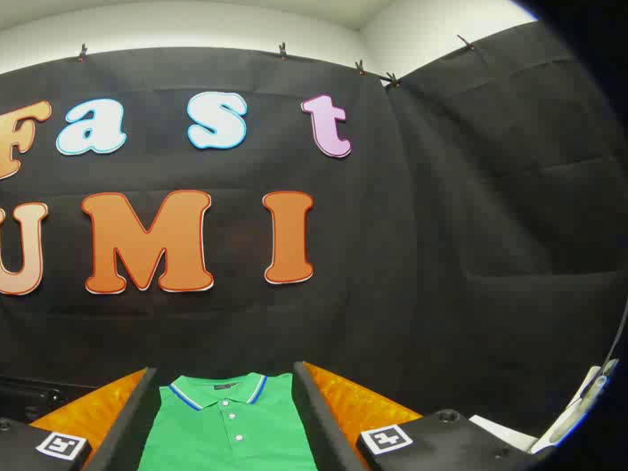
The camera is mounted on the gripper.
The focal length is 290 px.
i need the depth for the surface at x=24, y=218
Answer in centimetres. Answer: It's about 53.3 centimetres away.
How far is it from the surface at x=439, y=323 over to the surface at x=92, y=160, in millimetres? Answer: Just about 1431 millimetres.
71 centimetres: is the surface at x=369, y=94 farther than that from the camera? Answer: Yes.
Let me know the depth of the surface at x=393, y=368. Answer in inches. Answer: The depth is 43.9 inches.
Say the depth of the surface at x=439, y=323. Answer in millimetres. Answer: Looks like 1045 millimetres.
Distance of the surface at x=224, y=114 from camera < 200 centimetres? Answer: Yes.
